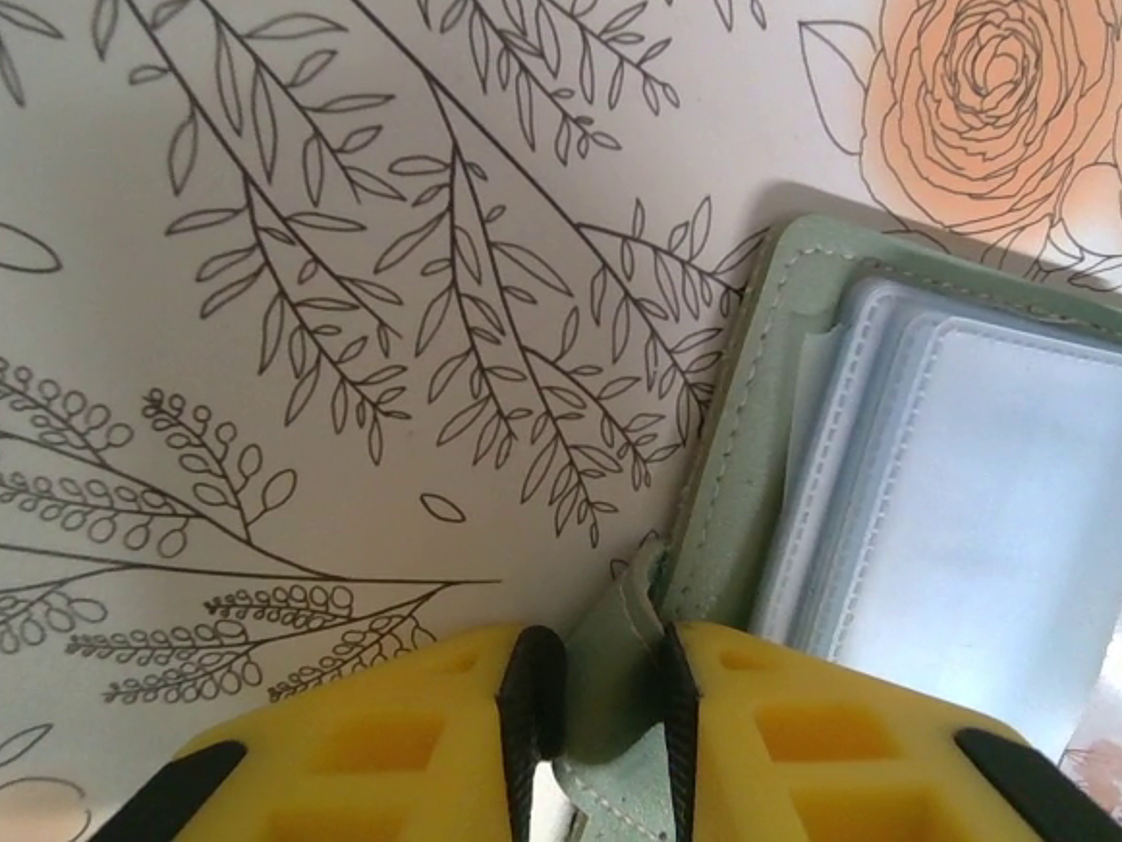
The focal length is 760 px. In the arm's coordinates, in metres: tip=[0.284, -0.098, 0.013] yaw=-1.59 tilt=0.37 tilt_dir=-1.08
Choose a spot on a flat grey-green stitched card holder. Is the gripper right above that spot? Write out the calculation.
Flat grey-green stitched card holder: at (732, 437)
Spot straight below the gripper: (598, 655)
Offset right in the image ≈ 0.018 m
Offset up in the image ≈ 0.026 m
Image right, in the arm's axes = (cos(yaw), sin(yaw)) = (cos(-1.59), sin(-1.59)) = (-0.019, -1.000)
Image up, in the arm's axes = (-sin(yaw), cos(yaw)) = (1.000, -0.019)
Move = offset right * image right + offset up * image up = 0.018 * (-0.019, -1.000) + 0.026 * (1.000, -0.019) = (0.026, -0.018) m
New position = tip + move = (0.284, -0.098) + (0.026, -0.018) = (0.310, -0.116) m
Distance to move = sqrt(0.026^2 + (-0.018)^2) = 0.032 m
Lined up (within 0.02 m)? 0.032 >= 0.02, so no
